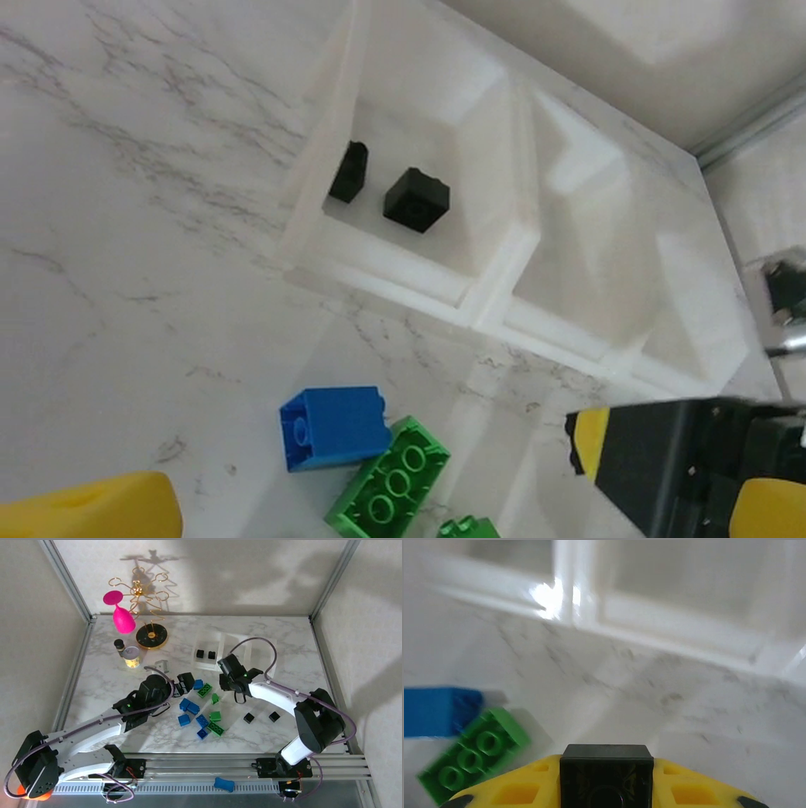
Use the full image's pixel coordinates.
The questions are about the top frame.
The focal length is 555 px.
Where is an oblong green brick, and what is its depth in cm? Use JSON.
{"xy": [388, 487], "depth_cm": 26.4}
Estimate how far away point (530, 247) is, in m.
0.316
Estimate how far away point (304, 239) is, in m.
0.270
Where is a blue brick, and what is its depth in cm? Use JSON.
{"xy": [335, 426], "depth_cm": 24.8}
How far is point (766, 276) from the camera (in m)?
0.212
